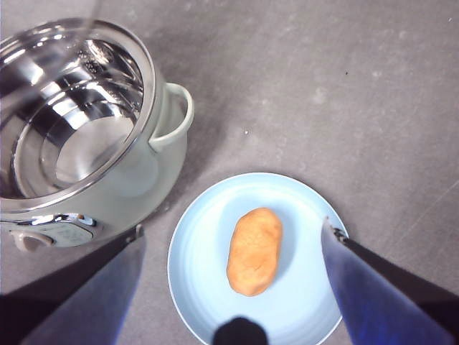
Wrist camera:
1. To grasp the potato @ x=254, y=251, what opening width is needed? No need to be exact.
5cm
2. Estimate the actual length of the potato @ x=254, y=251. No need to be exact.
9cm
